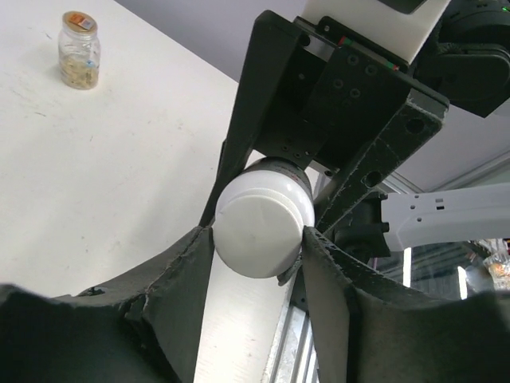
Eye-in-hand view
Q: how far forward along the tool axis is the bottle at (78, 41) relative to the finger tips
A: 31.8 cm
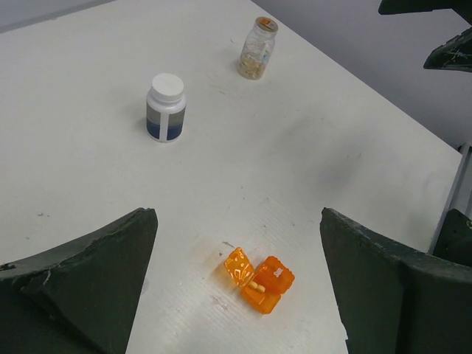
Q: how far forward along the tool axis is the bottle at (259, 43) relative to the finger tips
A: 39.3 cm
